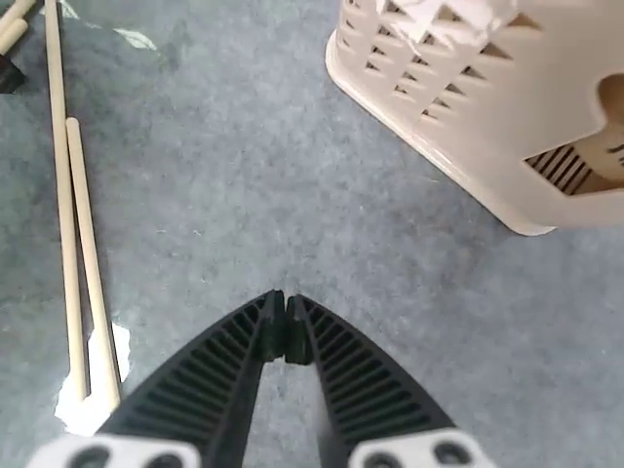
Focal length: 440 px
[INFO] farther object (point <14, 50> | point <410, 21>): point <14, 50>
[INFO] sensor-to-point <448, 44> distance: 0.132 m
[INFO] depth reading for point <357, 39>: 0.171 m
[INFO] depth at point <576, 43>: 0.098 m
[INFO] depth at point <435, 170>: 0.220 m
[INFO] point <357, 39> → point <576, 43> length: 0.091 m
